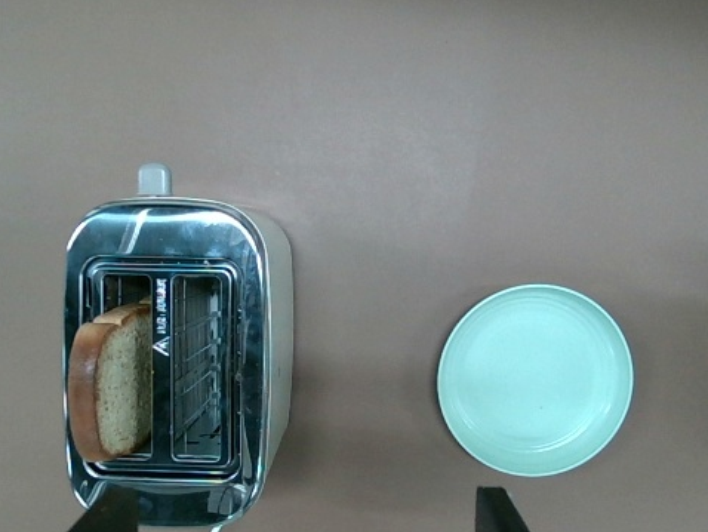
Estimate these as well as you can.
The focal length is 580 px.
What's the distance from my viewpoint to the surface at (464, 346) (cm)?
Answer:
It's roughly 58.9cm from the lens.
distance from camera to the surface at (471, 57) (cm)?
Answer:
The surface at (471, 57) sits about 58.2cm away.
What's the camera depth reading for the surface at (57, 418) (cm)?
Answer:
Roughly 60.3cm from the viewpoint.
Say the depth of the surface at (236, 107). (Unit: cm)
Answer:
Maybe 58.6cm.
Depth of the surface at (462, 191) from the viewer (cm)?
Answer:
The camera is 58.9cm from the surface at (462, 191).
